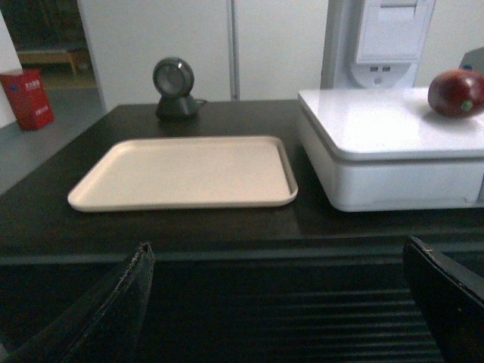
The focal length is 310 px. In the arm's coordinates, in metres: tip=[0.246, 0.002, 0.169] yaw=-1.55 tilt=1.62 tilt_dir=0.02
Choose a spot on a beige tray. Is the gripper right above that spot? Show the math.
Beige tray: at (244, 170)
Spot straight below the gripper: below the image
Error right in the image ~ -0.017 m
Error up in the image ~ 0.354 m
Image right, in the arm's axes = (cos(yaw), sin(yaw)) = (cos(-1.55), sin(-1.55)) = (0.021, -1.000)
Image up, in the arm's axes = (-sin(yaw), cos(yaw)) = (1.000, 0.021)
Move = error right * image right + error up * image up = -0.017 * (0.021, -1.000) + 0.354 * (1.000, 0.021) = (0.354, 0.024) m
New position = tip + move = (0.246, 0.002) + (0.354, 0.024) = (0.600, 0.026) m
Distance to move = sqrt(0.354**2 + 0.024**2) = 0.355 m
Lined up (within 0.02 m)? 0.355 >= 0.02, so no
